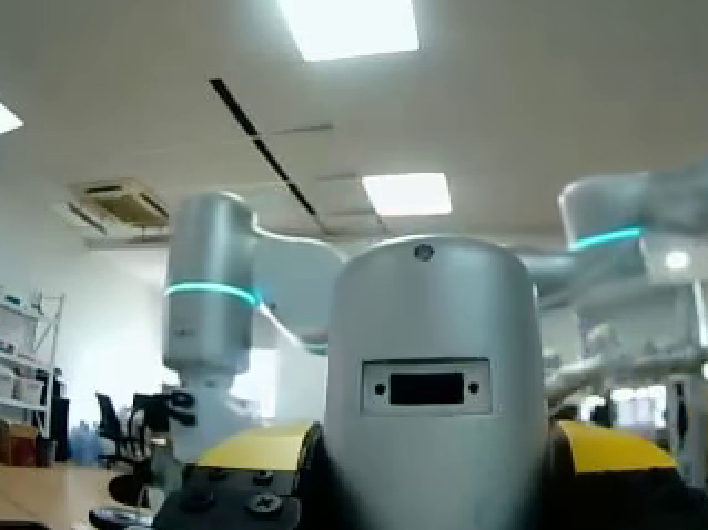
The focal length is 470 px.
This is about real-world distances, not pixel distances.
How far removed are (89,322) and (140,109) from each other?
3.203 m

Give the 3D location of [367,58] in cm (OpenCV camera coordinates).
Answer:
(3.9, -104.3, 223.5)

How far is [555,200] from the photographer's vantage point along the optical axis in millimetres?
3407

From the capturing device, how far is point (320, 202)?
3.788m

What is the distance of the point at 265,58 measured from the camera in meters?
2.277

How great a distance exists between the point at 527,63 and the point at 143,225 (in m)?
3.844

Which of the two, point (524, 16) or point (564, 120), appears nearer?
point (524, 16)

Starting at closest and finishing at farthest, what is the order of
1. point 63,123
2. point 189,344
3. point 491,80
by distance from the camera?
point 189,344 → point 491,80 → point 63,123

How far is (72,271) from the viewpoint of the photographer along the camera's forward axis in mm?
4673

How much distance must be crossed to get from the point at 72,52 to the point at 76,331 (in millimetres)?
3456

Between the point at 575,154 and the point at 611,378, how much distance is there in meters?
1.844

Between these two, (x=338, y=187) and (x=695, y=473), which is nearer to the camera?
(x=695, y=473)

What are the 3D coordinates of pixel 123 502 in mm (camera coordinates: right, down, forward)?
(-869, 852, 1397)

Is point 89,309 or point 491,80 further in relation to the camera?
point 89,309

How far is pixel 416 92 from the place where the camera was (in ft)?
8.050

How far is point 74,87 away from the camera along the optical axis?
247.9 centimetres

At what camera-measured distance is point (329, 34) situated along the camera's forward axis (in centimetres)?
202.1

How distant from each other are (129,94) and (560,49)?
2498 millimetres

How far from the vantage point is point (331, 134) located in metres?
2.887

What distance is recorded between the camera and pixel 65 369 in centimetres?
441.3

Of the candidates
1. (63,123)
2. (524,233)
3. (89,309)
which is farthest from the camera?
(89,309)

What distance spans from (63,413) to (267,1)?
4.487 meters

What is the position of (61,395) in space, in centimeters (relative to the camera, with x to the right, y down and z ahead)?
(-324.4, 144.7, 426.3)
